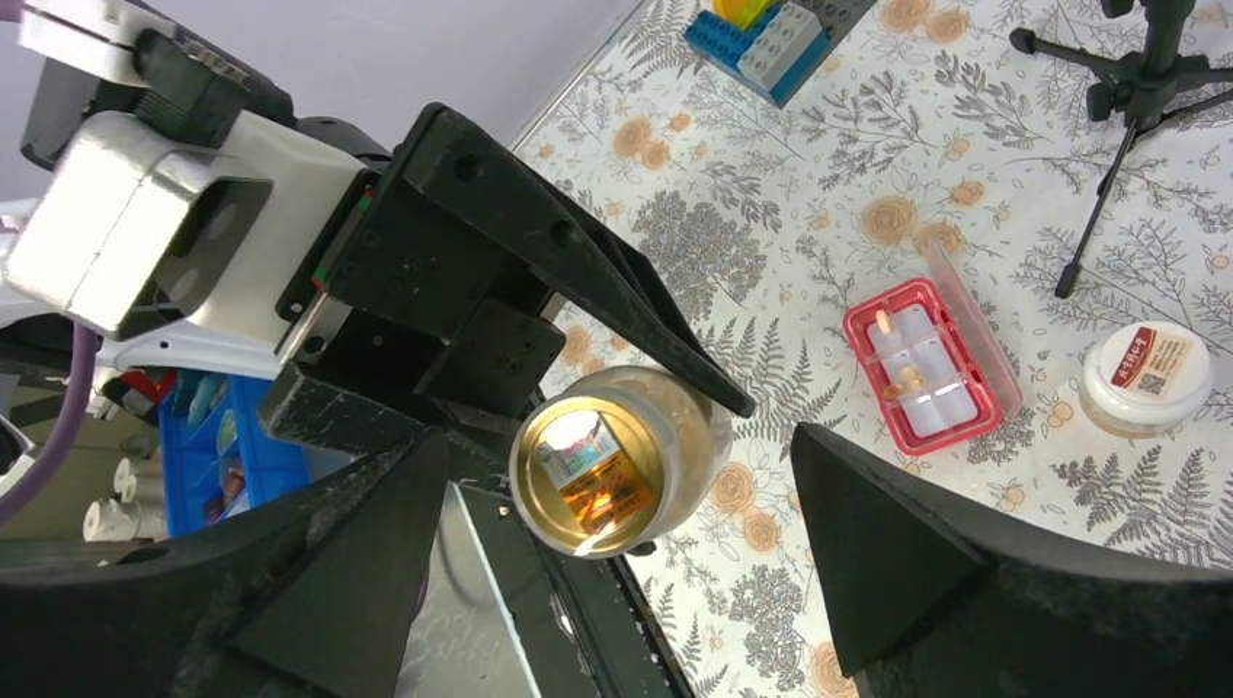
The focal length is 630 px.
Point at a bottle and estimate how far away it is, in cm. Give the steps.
Position in the image: (1149, 378)
Edges: (1112, 333), (1177, 423)
Apparent span = √((1177 − 1112)² + (423 − 333)²) = 111 px
True span ≈ 5.2 cm
Distance from the camera = focal length × true span / apparent span = 630 × 5.2 / 111 = 29.5 cm
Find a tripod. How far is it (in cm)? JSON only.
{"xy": [1145, 79], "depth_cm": 34.0}
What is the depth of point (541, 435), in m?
0.15
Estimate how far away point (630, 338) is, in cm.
19.0
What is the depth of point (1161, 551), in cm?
34.8
